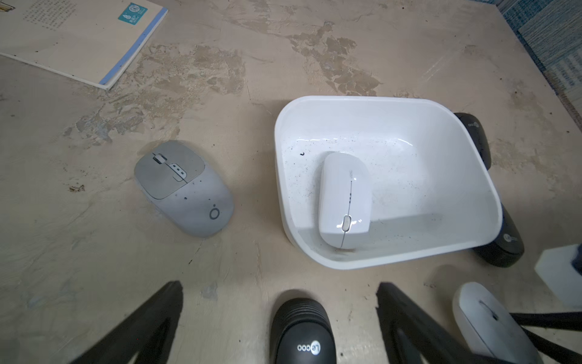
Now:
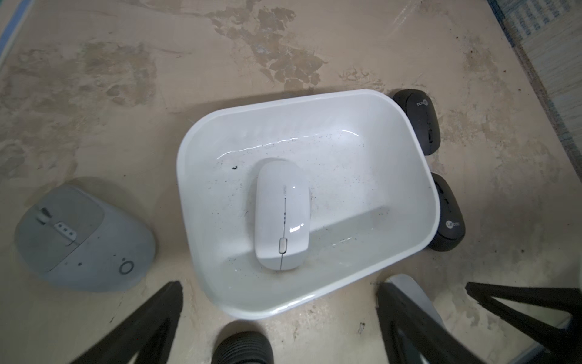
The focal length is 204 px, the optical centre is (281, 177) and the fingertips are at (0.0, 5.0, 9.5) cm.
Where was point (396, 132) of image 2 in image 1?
[455, 141]
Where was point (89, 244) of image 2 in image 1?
[194, 184]
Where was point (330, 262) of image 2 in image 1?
[387, 248]
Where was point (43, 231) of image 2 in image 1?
[160, 168]
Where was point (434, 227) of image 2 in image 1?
[497, 227]
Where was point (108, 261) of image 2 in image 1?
[204, 202]
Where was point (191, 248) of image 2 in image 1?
[283, 202]
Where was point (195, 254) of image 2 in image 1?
[285, 209]
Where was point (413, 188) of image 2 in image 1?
[471, 193]
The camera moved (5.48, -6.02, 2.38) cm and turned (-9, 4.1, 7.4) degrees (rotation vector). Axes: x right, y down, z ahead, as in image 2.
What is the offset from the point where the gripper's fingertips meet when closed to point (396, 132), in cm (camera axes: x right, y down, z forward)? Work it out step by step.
In image 1: (455, 141)
Lens distortion: small
Without the rotation = (455, 141) rotated by (9, -4.1, -7.4) degrees = (431, 88)
Shift in y = 88 - 132 = -44 px
Pixels from centre = 88 - 177 = -89 px
Depth = (focal length × move down - pixels from centre × move ahead) / shift = (204 × (-6.02) - (-89) × 2.38) / (-44) = (-1228.08 - (-211.82)) / (-44) = -1016.26 / (-44) = 23.1 cm
Right of the camera ≈ 13.0 cm
Down from the camera ≈ -4.8 cm
Offset = (right, down, depth) - fingertips = (13.0, -4.8, 23.1) - (0.0, 5.0, 9.5) = (13.0, -9.8, 13.6) cm
Between the fingers? no
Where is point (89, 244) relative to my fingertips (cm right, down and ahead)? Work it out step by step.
In image 1: (194, 184)
Lens distortion: small
Without the rotation = (194, 184) rotated by (9, -4.1, -7.4) degrees = (176, 164)
Shift in x = 176 - 89 = 87 px
Pixels from centre = 176 - 281 = -105 px
Depth = (focal length × move right - pixels from centre × move ahead) / shift = (204 × 5.48 - (-105) × 2.38) / 87 = (1117.92 - (-249.9)) / 87 = 1367.82 / 87 = 15.7 cm
Right of the camera ≈ -14.8 cm
Down from the camera ≈ 4.9 cm
Offset = (right, down, depth) - fingertips = (-14.8, 4.9, 15.7) - (0.0, 5.0, 9.5) = (-14.8, -0.1, 6.2) cm
Between the fingers? no
